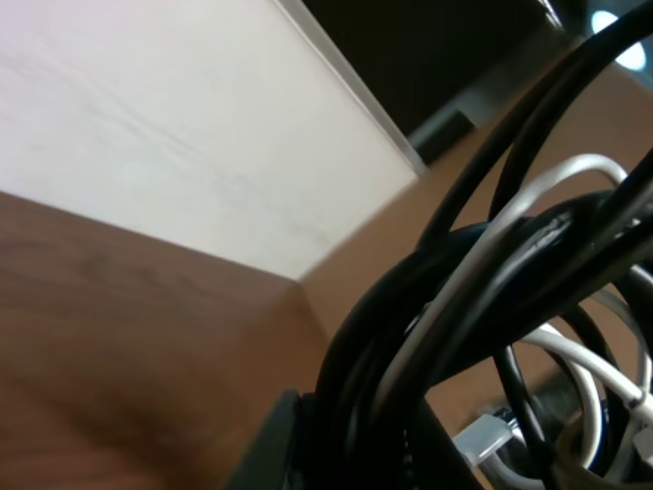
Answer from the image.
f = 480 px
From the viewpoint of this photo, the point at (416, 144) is 1.011m away.
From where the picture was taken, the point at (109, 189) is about 0.611m away.
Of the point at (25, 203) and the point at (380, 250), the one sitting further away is the point at (380, 250).
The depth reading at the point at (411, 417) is 0.078m.
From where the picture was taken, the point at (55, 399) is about 0.422m away.
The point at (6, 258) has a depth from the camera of 0.481m.
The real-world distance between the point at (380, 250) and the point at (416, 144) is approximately 0.238m.
